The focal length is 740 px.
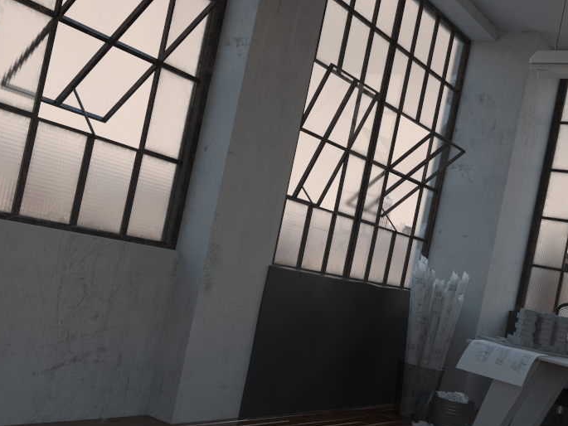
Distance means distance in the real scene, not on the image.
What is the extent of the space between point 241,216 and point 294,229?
891 mm

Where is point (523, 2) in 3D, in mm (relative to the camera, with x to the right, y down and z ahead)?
(1852, -1622, 5694)

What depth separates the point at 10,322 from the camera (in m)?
3.19

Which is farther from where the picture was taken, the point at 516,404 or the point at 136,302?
the point at 516,404

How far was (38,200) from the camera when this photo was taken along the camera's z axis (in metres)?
3.32

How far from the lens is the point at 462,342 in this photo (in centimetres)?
609

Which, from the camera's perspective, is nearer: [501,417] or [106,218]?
[106,218]

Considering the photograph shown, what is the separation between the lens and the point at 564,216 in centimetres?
661

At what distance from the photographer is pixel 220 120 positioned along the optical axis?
3.94m

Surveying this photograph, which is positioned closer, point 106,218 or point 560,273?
point 106,218

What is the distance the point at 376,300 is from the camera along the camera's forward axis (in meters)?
5.30

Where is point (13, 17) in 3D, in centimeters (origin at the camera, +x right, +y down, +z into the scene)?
(-112, -81, 313)

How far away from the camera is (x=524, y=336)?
186 inches

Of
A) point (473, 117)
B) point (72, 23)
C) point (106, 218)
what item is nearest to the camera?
point (72, 23)

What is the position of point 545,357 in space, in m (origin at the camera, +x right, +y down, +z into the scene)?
(1.55, 0.86, 4.28)

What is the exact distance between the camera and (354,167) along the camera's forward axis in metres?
5.34

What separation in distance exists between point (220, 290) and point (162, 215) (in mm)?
507

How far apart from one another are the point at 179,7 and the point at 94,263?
4.18 ft

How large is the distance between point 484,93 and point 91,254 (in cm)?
410

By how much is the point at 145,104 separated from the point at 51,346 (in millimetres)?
15250

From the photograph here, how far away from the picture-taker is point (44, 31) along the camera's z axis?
3.25 metres

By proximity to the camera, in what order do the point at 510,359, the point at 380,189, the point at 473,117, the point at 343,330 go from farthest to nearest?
the point at 473,117 > the point at 380,189 > the point at 343,330 > the point at 510,359

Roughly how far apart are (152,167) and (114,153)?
0.25 meters
